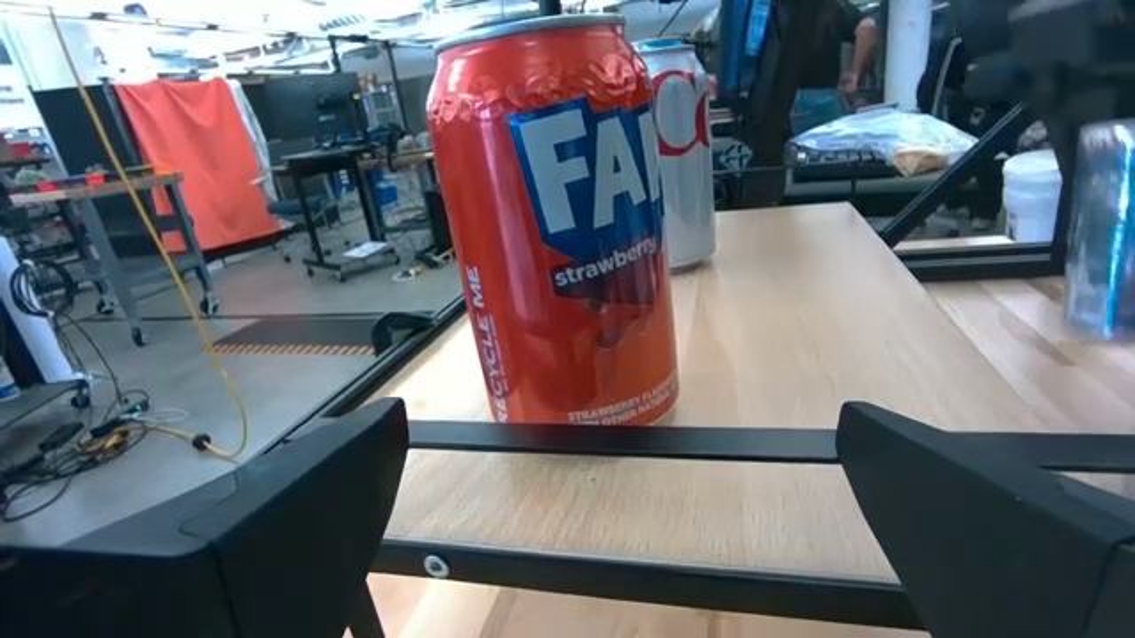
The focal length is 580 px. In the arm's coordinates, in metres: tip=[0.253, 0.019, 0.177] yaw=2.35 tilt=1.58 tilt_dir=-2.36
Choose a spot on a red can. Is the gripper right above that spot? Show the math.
Red can: at (541, 123)
Spot straight below the gripper: (641, 591)
Gap right in the image ≈ -0.013 m
Gap up in the image ≈ 0.081 m
Image right, in the arm's axes = (cos(yaw), sin(yaw)) = (cos(2.35), sin(2.35)) = (-0.703, 0.711)
Image up, in the arm's axes = (-sin(yaw), cos(yaw)) = (-0.711, -0.703)
Move = gap right × image right + gap up × image up = -0.013 × (-0.703, 0.711) + 0.081 × (-0.711, -0.703) = (-0.048, -0.066) m
Target = tip + move = (0.253, 0.019) + (-0.048, -0.066) = (0.205, -0.047) m
Distance to move = √((-0.048)² + (-0.066)²) = 0.082 m
Lined up (within 0.02 m)? 0.082 ≥ 0.02, so no
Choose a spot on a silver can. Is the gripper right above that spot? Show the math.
Silver can: at (680, 78)
Spot straight below the gripper: (641, 591)
Gap right in the image ≈ 0.059 m
Gap up in the image ≈ 0.262 m
Image right, in the arm's axes = (cos(yaw), sin(yaw)) = (cos(2.35), sin(2.35)) = (-0.703, 0.711)
Image up, in the arm's axes = (-sin(yaw), cos(yaw)) = (-0.711, -0.703)
Move = gap right × image right + gap up × image up = 0.059 × (-0.703, 0.711) + 0.262 × (-0.711, -0.703) = (-0.228, -0.142) m
Target = tip + move = (0.253, 0.019) + (-0.228, -0.142) = (0.025, -0.123) m
Distance to move = √((-0.228)² + (-0.142)²) = 0.269 m
Lined up (within 0.02 m)? 0.269 ≥ 0.02, so no
